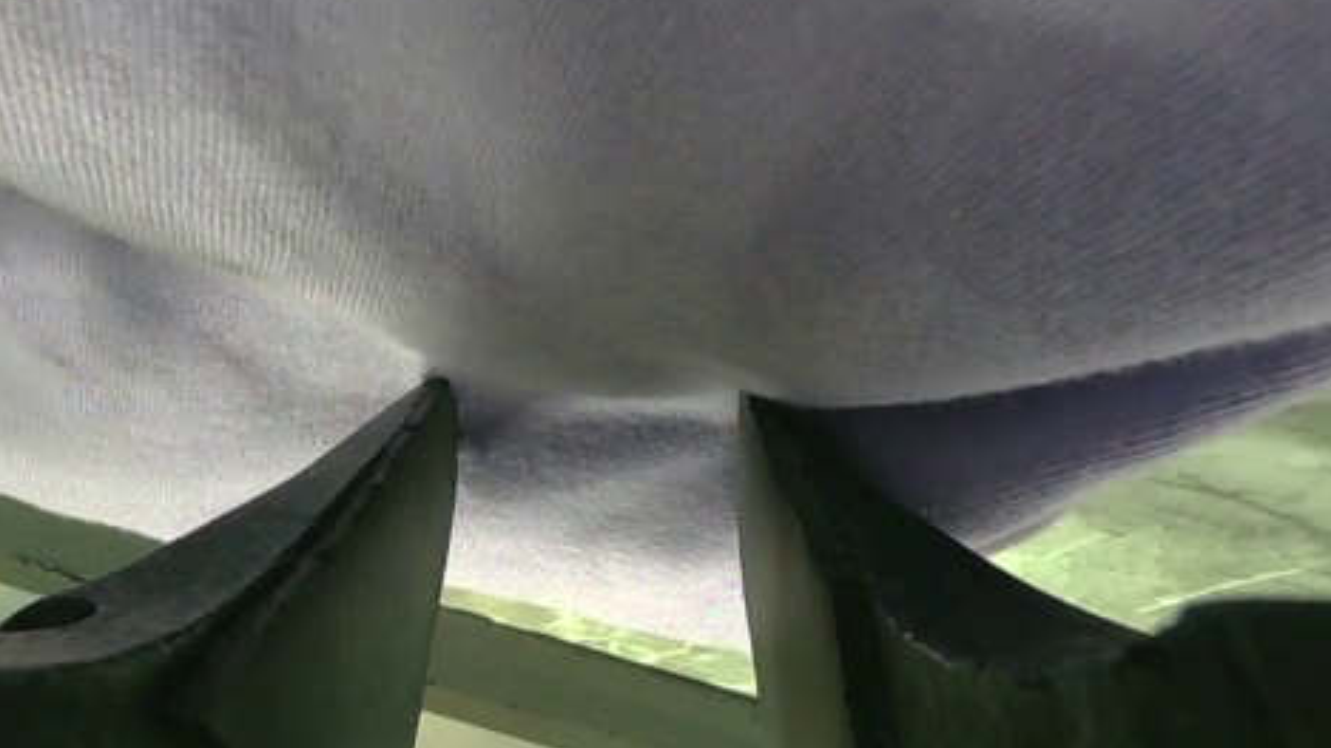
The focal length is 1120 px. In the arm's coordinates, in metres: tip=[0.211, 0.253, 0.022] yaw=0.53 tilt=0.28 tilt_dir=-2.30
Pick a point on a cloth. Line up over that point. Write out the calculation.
Cloth: at (945, 21)
Spot straight below the gripper: (591, 409)
Offset right in the picture: about 0.030 m
Offset up in the picture: about 0.077 m
Picture right, in the arm's axes = (cos(yaw), sin(yaw)) = (cos(0.53), sin(0.53)) = (0.863, 0.506)
Picture up, in the arm's axes = (-sin(yaw), cos(yaw)) = (-0.506, 0.863)
Move = offset right * picture right + offset up * picture up = 0.030 * (0.863, 0.506) + 0.077 * (-0.506, 0.863) = (-0.013, 0.082) m
Goal = tip + move = (0.211, 0.253) + (-0.013, 0.082) = (0.198, 0.335) m
Length of the move = sqrt((-0.013)^2 + 0.082^2) = 0.083 m
Already lined up (within 0.02 m)? 0.083 >= 0.02, so no
